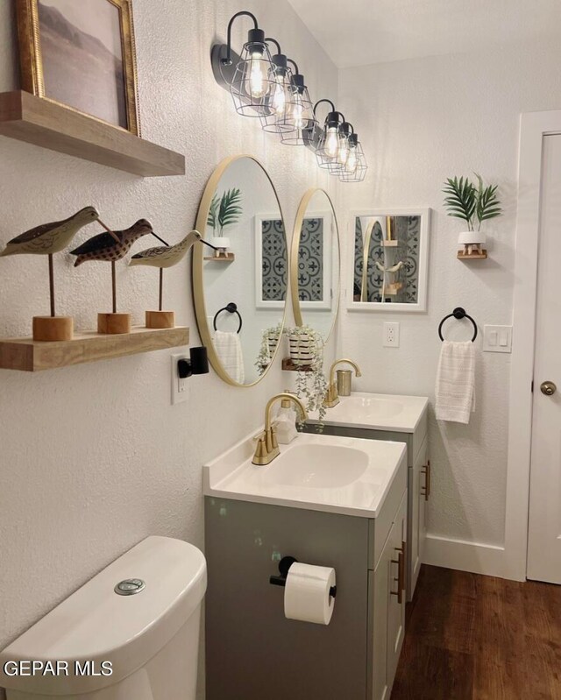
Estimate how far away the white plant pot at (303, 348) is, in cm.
218.0
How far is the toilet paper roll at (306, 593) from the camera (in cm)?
141.9
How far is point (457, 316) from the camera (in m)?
2.689
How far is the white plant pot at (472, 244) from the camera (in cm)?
253.9
